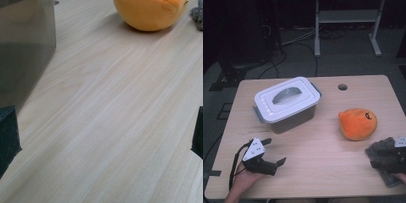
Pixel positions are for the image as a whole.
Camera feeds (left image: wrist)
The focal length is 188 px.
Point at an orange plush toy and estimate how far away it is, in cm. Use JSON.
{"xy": [147, 11], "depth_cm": 29.2}
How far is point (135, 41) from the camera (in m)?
0.32
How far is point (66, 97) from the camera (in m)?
0.22
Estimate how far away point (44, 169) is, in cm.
16.1
